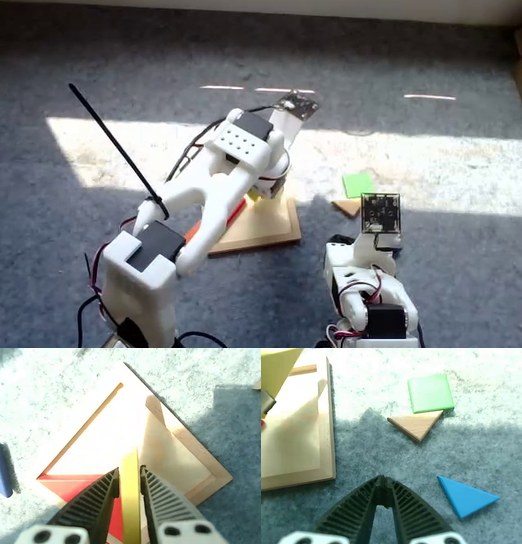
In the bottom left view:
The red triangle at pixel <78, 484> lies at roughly 15 centimeters from the camera.
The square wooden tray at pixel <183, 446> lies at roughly 14 centimeters from the camera.
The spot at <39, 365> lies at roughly 13 centimeters from the camera.
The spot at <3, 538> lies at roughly 18 centimeters from the camera.
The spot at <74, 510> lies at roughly 9 centimeters from the camera.
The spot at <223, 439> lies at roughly 14 centimeters from the camera.
